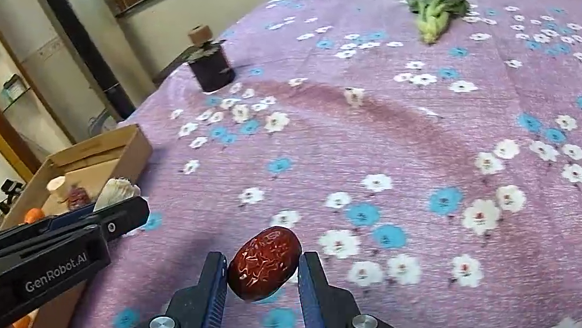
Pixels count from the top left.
If an object at the centre and the purple flowered cloth @ column 485, row 183 were listed from left to right, would the purple flowered cloth @ column 485, row 183 be listed after or before the centre object?

after

If the brown cap @ column 199, row 35 gets picked up only if it is not farther from the camera than the wrinkled red date, does the brown cap @ column 199, row 35 get picked up?

no

Which vertical edge of the picture, right or left, is nearest to the brown cap @ column 199, row 35?

left

Is the sign of range_to(the wrinkled red date) minus range_to(the brown cap @ column 199, row 35) positive or negative?

negative

